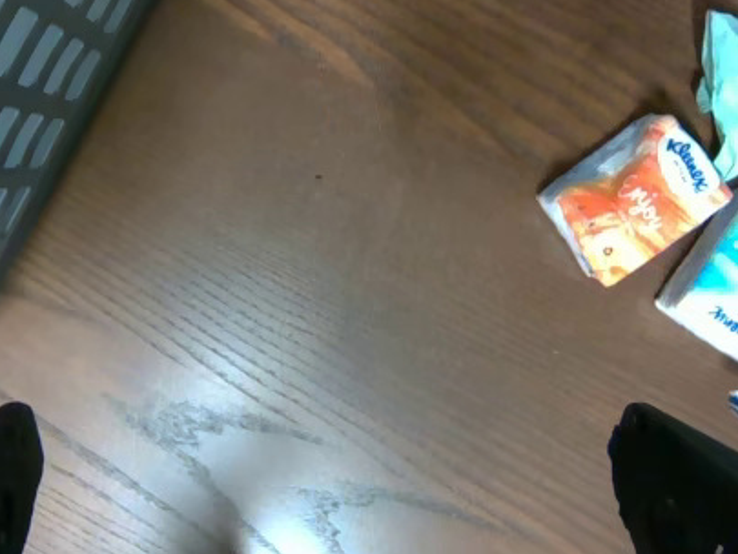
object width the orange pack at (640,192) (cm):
7.4
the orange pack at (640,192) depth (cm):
27.4
